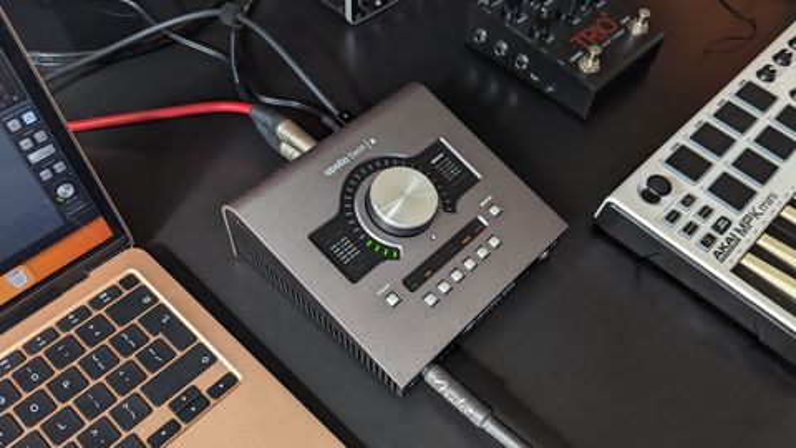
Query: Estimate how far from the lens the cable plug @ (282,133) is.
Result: 68.3 cm.
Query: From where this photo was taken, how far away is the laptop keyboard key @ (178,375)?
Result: 60.5 cm.
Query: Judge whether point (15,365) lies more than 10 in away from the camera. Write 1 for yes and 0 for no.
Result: 1
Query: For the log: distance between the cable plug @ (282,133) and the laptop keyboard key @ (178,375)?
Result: 16.7 cm.
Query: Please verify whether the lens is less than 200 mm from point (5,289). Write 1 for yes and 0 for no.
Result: 0
